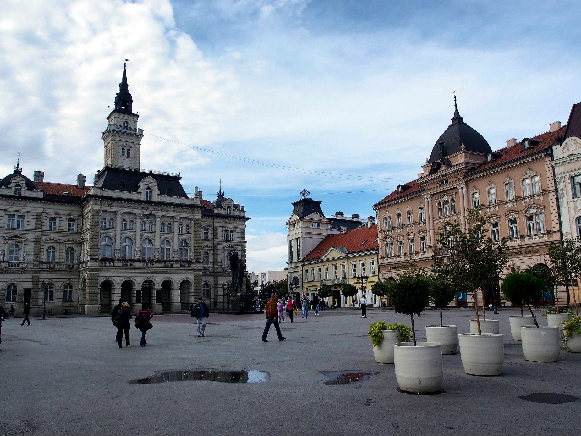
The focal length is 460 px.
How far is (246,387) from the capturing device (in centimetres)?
884

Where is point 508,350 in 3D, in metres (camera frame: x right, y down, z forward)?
(5.99, 3.64, 12.82)

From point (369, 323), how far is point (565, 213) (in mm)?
21655

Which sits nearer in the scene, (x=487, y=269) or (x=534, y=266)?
(x=487, y=269)

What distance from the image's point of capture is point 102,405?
25.2ft

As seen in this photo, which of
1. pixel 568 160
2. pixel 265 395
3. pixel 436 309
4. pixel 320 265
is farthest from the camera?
pixel 320 265

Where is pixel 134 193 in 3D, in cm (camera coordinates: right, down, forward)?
(-2020, -318, 5986)

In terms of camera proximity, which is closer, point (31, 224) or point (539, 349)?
point (539, 349)

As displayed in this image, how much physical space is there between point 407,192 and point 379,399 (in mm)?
48374

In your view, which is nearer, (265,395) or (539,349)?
(265,395)

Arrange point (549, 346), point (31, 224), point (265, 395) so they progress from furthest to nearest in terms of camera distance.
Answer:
point (31, 224) → point (549, 346) → point (265, 395)

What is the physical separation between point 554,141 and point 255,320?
27.6 m

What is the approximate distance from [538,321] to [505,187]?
23730 mm

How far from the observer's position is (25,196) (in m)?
55.5

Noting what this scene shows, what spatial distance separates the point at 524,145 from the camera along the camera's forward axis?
137ft

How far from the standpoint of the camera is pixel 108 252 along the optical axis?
5739 centimetres

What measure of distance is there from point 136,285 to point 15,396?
51.7 metres

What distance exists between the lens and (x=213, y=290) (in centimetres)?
6915

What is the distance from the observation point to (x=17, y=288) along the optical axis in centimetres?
5409

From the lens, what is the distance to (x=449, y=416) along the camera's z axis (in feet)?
21.6

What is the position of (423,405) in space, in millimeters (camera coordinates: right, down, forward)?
(2043, 2899, 7179)

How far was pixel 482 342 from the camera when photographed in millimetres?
9229

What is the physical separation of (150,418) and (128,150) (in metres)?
63.8
